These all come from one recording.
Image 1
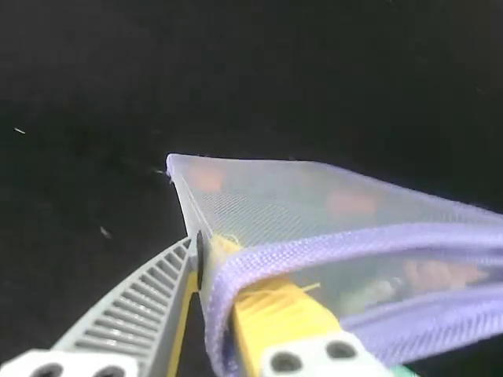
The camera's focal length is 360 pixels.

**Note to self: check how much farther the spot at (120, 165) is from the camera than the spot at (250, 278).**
It's 211 mm farther away.

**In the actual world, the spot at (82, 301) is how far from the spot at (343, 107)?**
roughly 289 mm

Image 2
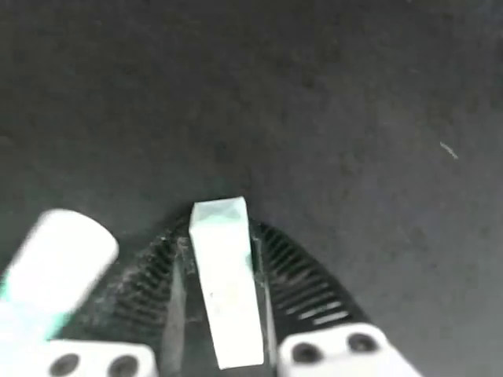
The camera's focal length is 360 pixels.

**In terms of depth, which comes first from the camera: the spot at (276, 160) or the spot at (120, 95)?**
It looks like the spot at (120, 95) is nearer.

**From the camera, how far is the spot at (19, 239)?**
113 mm.

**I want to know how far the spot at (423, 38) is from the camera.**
That's 125 mm.

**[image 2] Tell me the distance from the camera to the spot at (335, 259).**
The depth is 157 mm.

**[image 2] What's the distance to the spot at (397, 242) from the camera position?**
Roughly 165 mm from the viewpoint.

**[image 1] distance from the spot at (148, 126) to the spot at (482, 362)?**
384 mm

